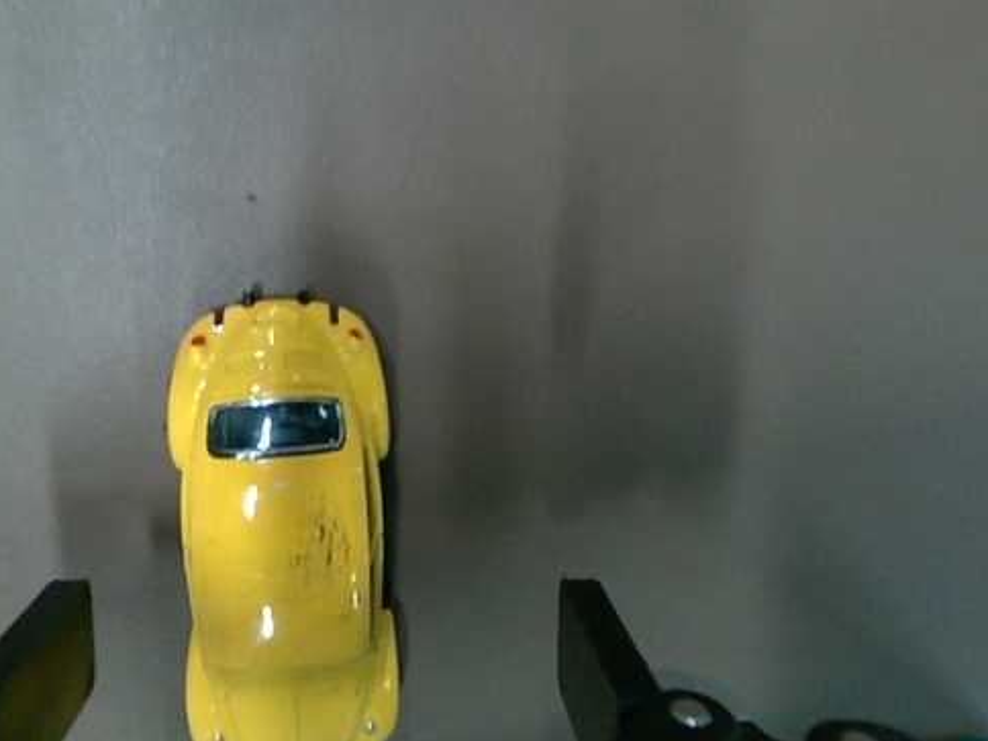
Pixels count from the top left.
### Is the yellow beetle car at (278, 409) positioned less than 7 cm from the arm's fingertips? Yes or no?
yes

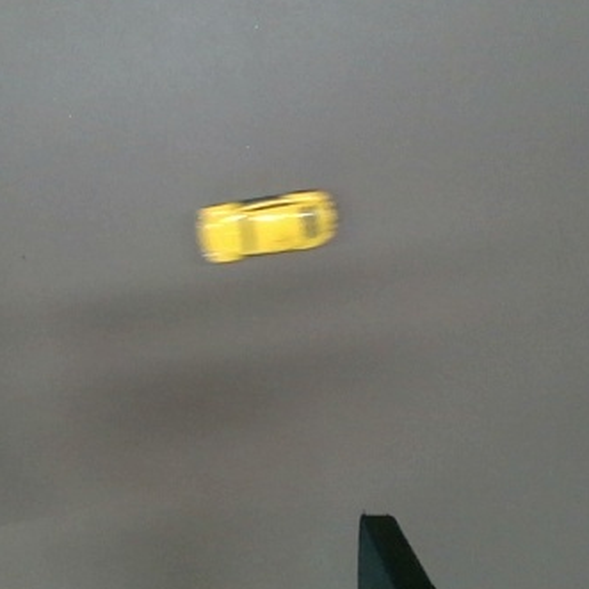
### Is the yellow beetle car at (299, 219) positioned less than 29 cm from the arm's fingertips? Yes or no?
no

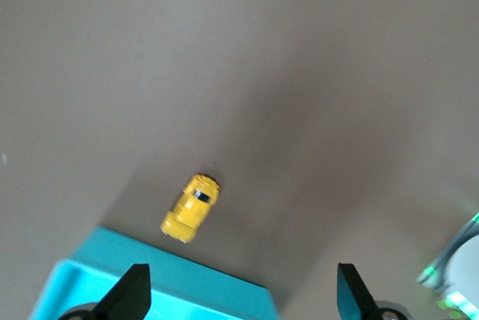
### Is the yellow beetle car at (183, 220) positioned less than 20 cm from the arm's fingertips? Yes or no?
no

